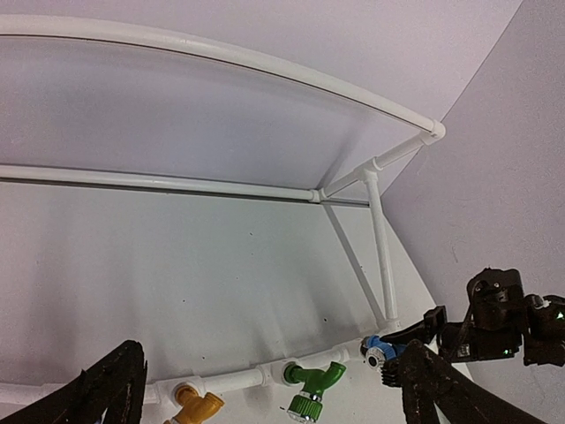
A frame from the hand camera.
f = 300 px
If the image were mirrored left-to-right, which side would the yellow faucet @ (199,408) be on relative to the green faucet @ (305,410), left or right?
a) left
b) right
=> b
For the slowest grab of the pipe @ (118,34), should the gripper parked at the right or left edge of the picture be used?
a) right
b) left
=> a
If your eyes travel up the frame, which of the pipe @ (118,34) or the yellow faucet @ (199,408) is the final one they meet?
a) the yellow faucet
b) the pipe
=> b
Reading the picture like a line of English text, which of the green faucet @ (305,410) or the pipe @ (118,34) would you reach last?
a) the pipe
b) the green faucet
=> b
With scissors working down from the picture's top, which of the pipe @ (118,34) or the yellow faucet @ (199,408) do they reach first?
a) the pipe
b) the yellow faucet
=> a
